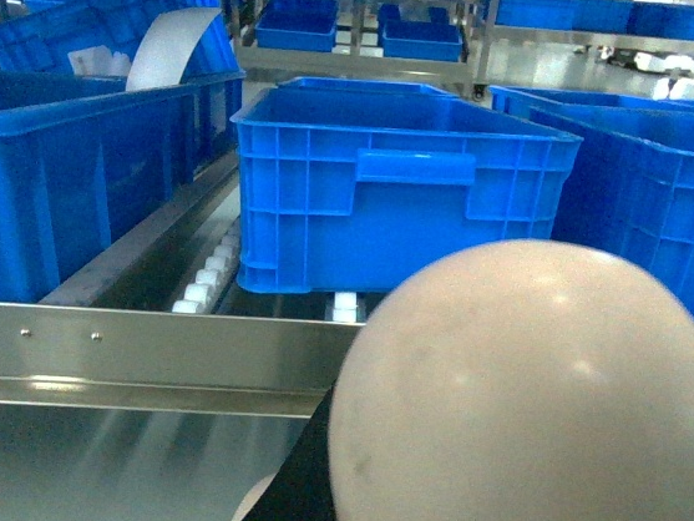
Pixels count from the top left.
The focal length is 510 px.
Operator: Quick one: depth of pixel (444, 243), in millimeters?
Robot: 490
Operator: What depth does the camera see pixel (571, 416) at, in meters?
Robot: 0.063
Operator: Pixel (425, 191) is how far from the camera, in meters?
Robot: 0.468
